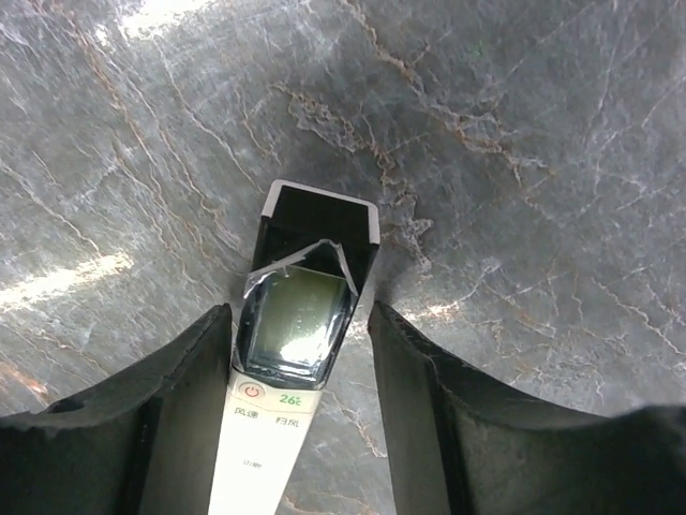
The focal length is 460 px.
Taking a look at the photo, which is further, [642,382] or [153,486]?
[642,382]

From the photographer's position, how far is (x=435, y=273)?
0.467ft

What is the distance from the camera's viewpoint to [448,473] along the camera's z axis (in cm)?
7.1

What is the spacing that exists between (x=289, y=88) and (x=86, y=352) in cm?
12.7

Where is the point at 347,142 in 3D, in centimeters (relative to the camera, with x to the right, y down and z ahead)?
(0.1, -3.0, 12.0)

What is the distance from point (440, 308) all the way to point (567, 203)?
48mm

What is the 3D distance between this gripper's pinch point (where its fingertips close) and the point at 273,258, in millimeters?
44

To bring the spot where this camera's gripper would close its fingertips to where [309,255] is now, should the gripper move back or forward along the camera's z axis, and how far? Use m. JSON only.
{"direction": "back", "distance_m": 0.042}

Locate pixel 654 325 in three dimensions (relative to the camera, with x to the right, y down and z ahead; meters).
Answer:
(0.097, 0.021, 0.151)

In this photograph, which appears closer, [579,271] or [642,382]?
[579,271]

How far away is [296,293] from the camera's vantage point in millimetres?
111

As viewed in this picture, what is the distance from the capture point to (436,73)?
0.363 ft

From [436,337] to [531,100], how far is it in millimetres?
78

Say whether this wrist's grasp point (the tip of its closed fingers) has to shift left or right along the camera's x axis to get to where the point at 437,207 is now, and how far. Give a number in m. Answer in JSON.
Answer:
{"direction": "right", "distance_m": 0.040}

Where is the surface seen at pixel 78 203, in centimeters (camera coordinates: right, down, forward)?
(-7.9, -1.6, 13.2)

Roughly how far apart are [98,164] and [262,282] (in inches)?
2.41

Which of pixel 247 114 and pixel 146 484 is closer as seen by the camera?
pixel 146 484

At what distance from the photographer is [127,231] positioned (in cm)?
13.7

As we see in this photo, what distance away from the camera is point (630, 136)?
11.8cm

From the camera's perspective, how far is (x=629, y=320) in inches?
5.89

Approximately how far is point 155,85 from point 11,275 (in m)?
0.090

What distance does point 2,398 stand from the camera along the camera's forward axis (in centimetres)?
18.5

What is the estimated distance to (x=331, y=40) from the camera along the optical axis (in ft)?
0.350

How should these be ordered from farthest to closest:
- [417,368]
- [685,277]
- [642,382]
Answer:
1. [642,382]
2. [685,277]
3. [417,368]

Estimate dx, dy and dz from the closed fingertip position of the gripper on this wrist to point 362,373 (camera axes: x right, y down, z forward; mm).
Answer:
(20, 22, 19)

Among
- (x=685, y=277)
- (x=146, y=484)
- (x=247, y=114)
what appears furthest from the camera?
(x=685, y=277)

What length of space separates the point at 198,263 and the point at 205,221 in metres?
0.016
